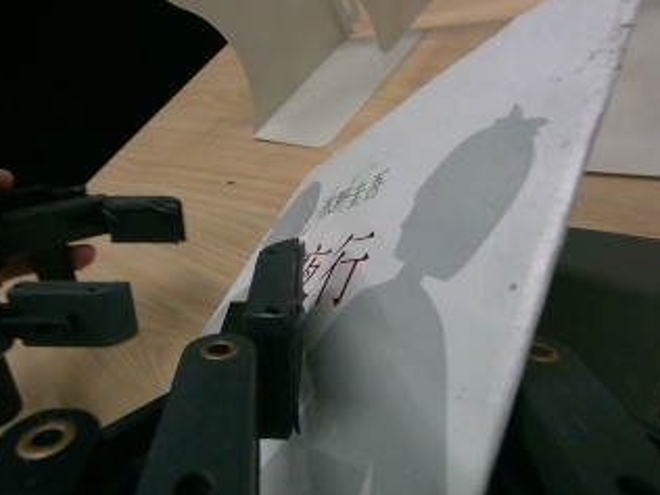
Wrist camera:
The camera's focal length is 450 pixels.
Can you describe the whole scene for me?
A white book cover with grey silhouettes of people and red and dark East Asian characters is tilted up close to the camera, beside black gripper parts. Behind it is a light wooden surface with pale, curved pieces that look like bookends. Part of a hand shows at the left edge, and the upper left corner is black.
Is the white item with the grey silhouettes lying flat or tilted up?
Tilted up
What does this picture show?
It shows a white book with grey silhouettes on its cover, tilted up among black gripper parts above a light wooden surface.
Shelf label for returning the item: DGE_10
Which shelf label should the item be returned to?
DGE_10
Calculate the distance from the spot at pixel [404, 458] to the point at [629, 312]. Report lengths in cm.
Around 12.7 cm
